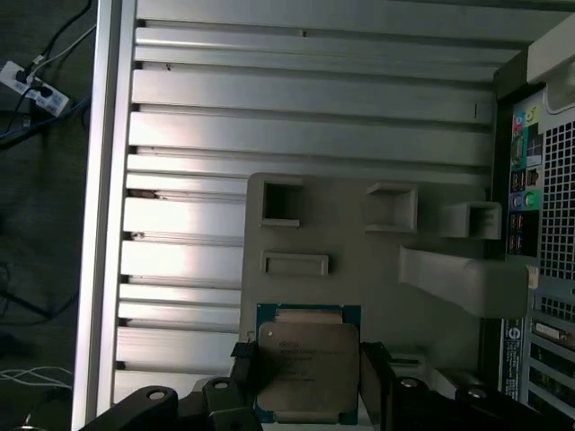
Which is farther from the spot the photo was taken from, the surface at (402, 97) or the surface at (352, 323)? Answer: The surface at (402, 97).
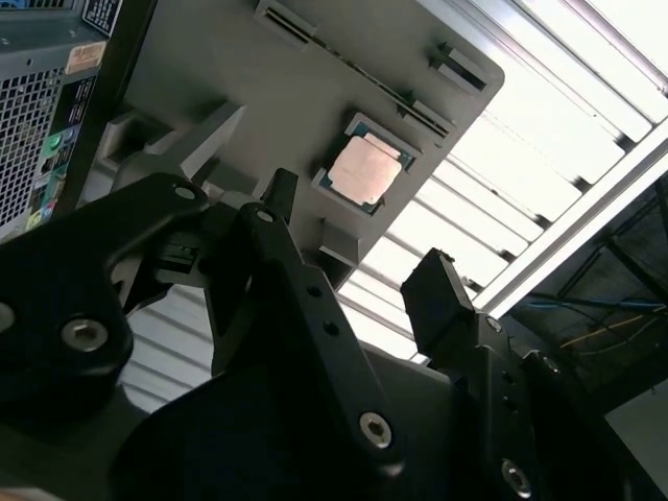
Which is farther from the spot the photo was taken from, the surface at (31, 101) or the surface at (172, 72)? Answer: The surface at (172, 72).
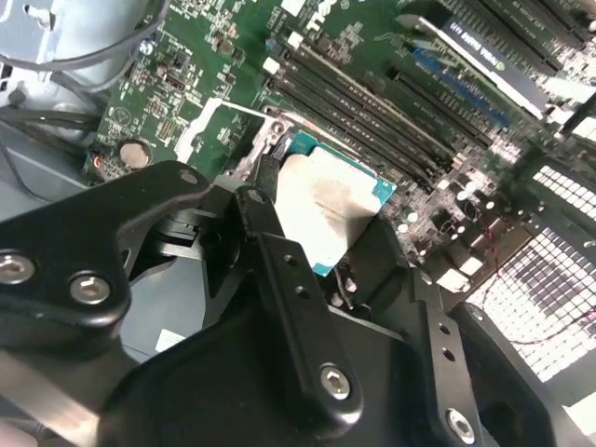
Which is farther from the spot the photo was taken from, the surface at (41, 237) or the surface at (244, 66)? Answer: The surface at (244, 66).
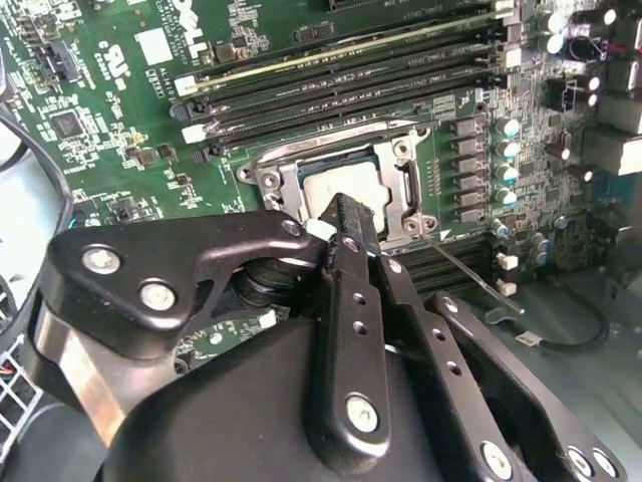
Which is farther from the spot the photo was taken from, the surface at (147, 330) or the surface at (134, 98)? Answer: The surface at (134, 98).
